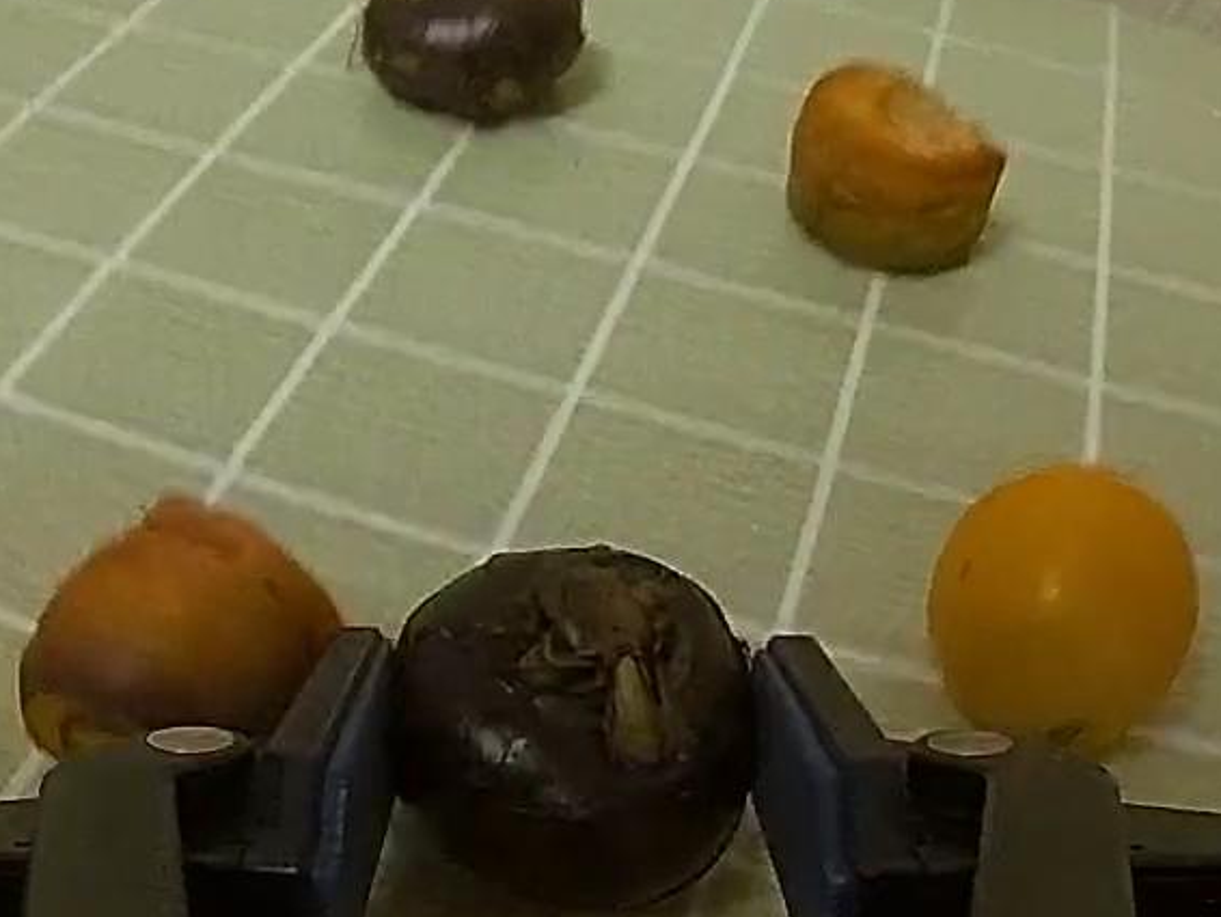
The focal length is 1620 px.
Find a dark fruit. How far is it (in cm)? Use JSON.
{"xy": [572, 728], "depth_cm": 13.2}
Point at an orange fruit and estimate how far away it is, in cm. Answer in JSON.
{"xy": [1064, 600], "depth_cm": 17.6}
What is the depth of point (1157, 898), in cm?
8.7
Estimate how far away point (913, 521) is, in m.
0.220
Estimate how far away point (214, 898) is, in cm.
9.4
